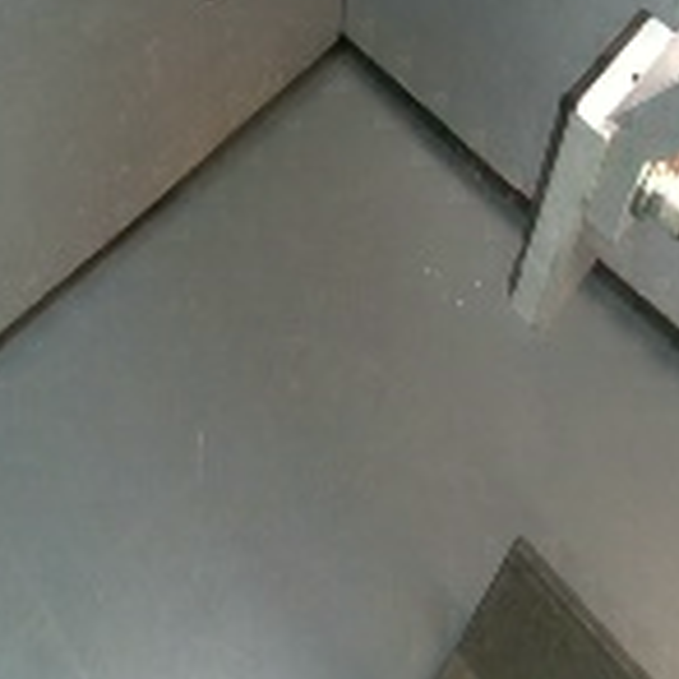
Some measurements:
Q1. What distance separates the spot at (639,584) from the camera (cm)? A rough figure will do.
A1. 29 centimetres.

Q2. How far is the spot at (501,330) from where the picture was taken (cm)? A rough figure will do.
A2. 34 centimetres.

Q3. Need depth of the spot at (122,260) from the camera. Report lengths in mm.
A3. 349 millimetres.

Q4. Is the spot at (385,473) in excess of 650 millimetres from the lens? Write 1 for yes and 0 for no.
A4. 0

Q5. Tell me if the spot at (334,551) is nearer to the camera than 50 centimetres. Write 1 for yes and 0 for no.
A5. 1

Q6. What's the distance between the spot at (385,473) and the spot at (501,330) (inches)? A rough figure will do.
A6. 3 inches.

